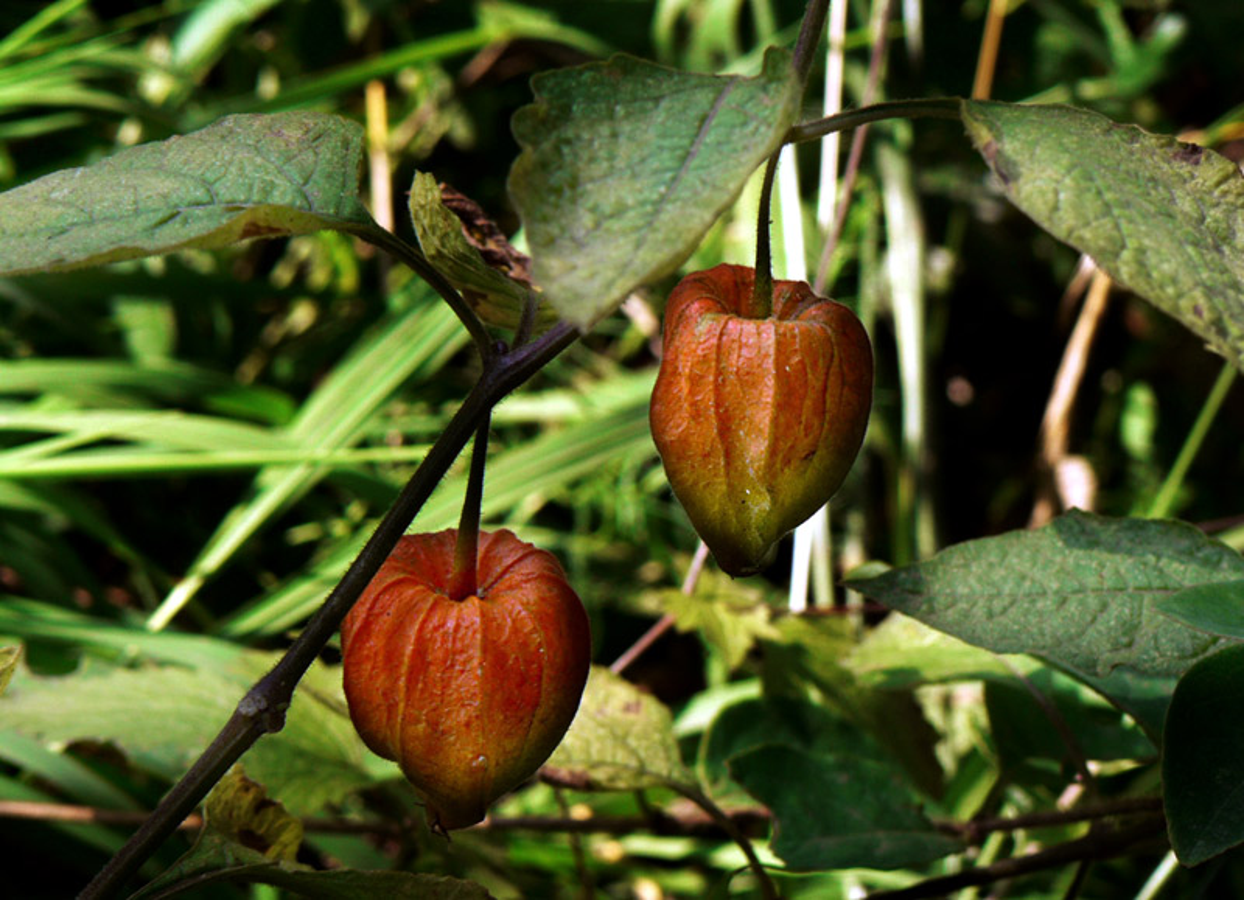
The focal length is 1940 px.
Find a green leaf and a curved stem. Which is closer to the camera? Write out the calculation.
Green leaf: pixel (636, 168), depth ≈ 27.2 cm
Curved stem: pixel (470, 523), depth ≈ 32.0 cm
Depths: 27.2 < 32.0
Answer: green leaf
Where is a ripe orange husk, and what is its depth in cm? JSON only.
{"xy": [756, 408], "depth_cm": 29.8}
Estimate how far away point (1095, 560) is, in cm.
39.3
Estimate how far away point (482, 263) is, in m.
0.341
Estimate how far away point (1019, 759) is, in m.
0.477
